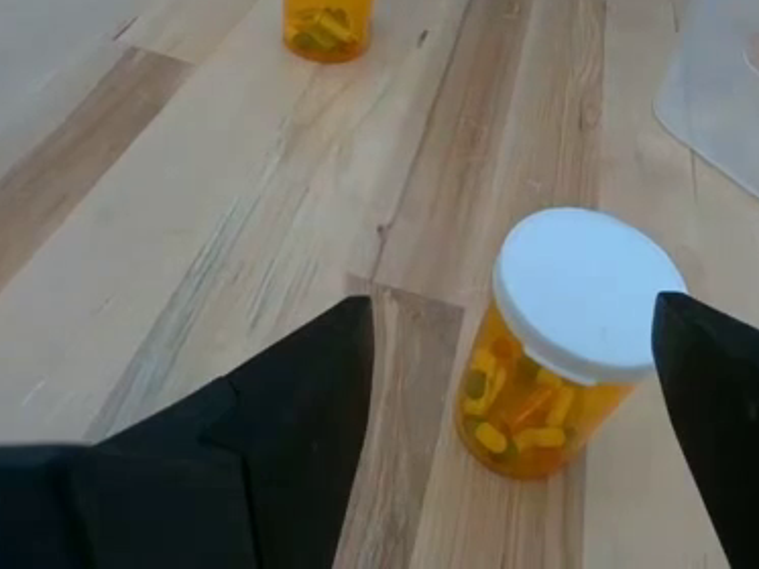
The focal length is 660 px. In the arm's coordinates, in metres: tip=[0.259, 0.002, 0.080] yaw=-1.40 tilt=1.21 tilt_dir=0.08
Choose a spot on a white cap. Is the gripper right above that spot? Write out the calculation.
White cap: at (585, 271)
Where the gripper would land: (417, 546)
Error right in the image ~ 0.025 m
Error up in the image ~ 0.037 m
Image right, in the arm's axes = (cos(yaw), sin(yaw)) = (cos(-1.40), sin(-1.40)) = (0.170, -0.985)
Image up, in the arm's axes = (-sin(yaw), cos(yaw)) = (0.985, 0.170)
Move = error right * image right + error up * image up = 0.025 * (0.170, -0.985) + 0.037 * (0.985, 0.170) = (0.041, -0.018) m
Goal = tip + move = (0.259, 0.002) + (0.041, -0.018) = (0.300, -0.016) m
Distance to move = sqrt(0.041**2 + (-0.018)**2) = 0.045 m
Lined up (within 0.02 m)? 0.045 >= 0.02, so no
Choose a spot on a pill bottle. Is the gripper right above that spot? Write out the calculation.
Pill bottle: at (562, 358)
Where the gripper would land: (417, 546)
Error right in the image ~ 0.019 m
Error up in the image ~ 0.015 m
Image right, in the arm's axes = (cos(yaw), sin(yaw)) = (cos(-1.40), sin(-1.40)) = (0.170, -0.985)
Image up, in the arm's axes = (-sin(yaw), cos(yaw)) = (0.985, 0.170)
Move = error right * image right + error up * image up = 0.019 * (0.170, -0.985) + 0.015 * (0.985, 0.170) = (0.018, -0.016) m
Goal = tip + move = (0.259, 0.002) + (0.018, -0.016) = (0.277, -0.014) m
Distance to move = sqrt(0.018**2 + (-0.016)**2) = 0.024 m
Lined up (within 0.02 m)? 0.024 >= 0.02, so no
